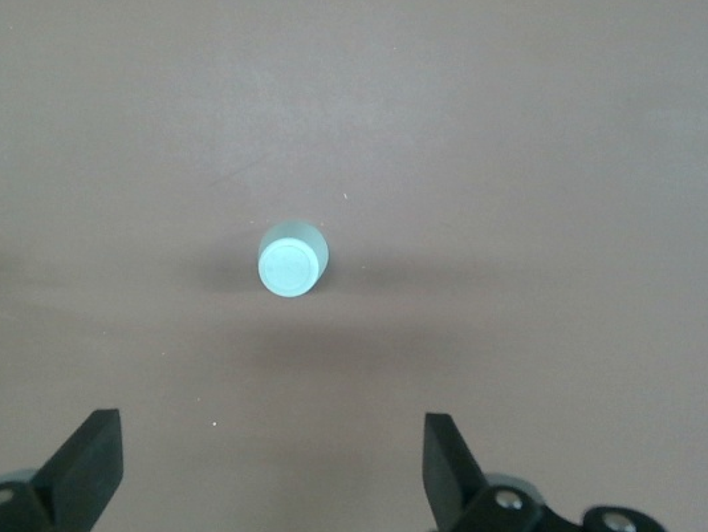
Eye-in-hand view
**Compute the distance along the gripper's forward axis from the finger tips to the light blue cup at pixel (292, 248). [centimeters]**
Roughly 31.0 cm ahead of the tips.

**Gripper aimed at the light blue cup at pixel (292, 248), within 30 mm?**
Yep.

